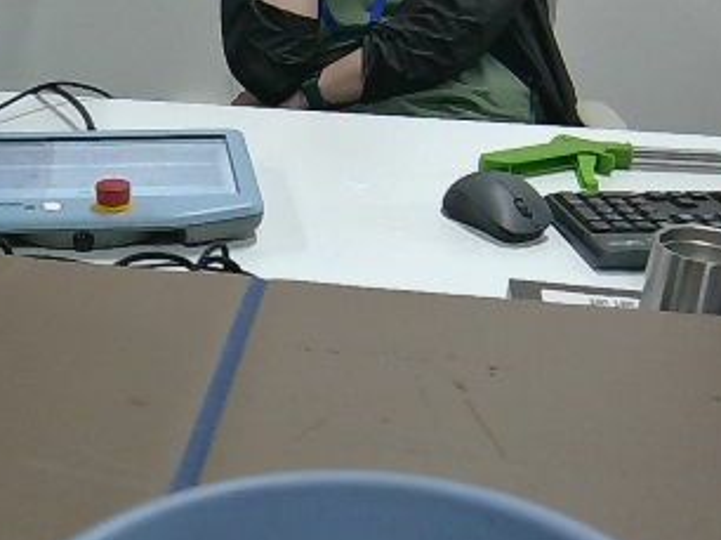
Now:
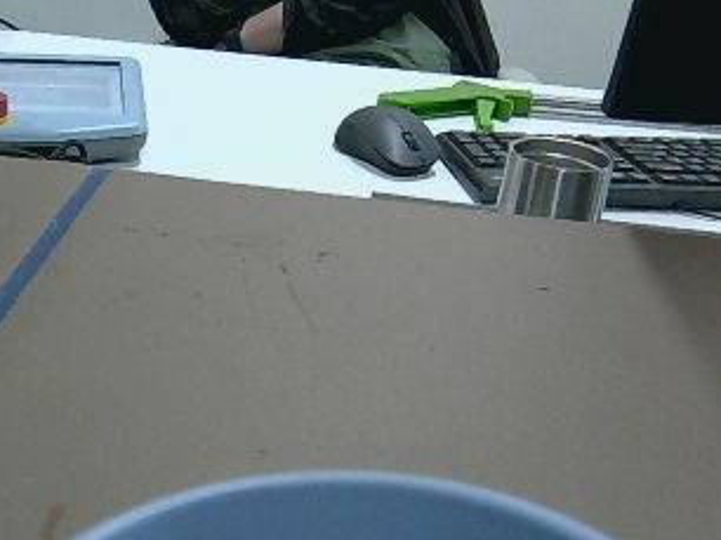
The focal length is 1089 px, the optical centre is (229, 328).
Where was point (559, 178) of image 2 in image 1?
[707, 271]
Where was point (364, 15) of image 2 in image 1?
[443, 59]
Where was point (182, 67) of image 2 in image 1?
[280, 132]
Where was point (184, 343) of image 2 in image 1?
[385, 477]
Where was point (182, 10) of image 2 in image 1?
[256, 64]
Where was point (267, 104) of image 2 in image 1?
[369, 169]
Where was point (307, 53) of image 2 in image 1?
[388, 100]
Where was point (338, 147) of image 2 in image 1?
[446, 213]
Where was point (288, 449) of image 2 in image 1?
out of view
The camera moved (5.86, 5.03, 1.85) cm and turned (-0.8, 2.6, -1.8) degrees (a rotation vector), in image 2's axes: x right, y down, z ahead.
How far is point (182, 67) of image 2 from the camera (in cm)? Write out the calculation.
In image 1: (280, 132)
Lens distortion: small
Without the rotation = (280, 132) rotated by (0.8, -2.6, 1.8) degrees = (237, 117)
Disparity in x = 237 - 182 = 55 px
Pixels from centre = 237 - 229 = 8 px
Depth = (focal length * move right - pixels from centre * move ahead) / disparity = (1089 * 5.86 - 8 * 1.85) / 55 = (6381.54 - 14.8) / 55 = 6366.74 / 55 = 115.8 cm
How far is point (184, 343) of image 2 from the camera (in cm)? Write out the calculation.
In image 1: (385, 477)
Lens distortion: small
Without the rotation = (385, 477) rotated by (0.8, -2.6, 1.8) degrees = (330, 465)
Disparity in x = 330 - 184 = 146 px
Pixels from centre = 330 - 229 = 101 px
Depth = (focal length * move right - pixels from centre * move ahead) / disparity = (1089 * 5.86 - 101 * 1.85) / 146 = (6381.54 - 186.85) / 146 = 6194.69 / 146 = 42.4 cm
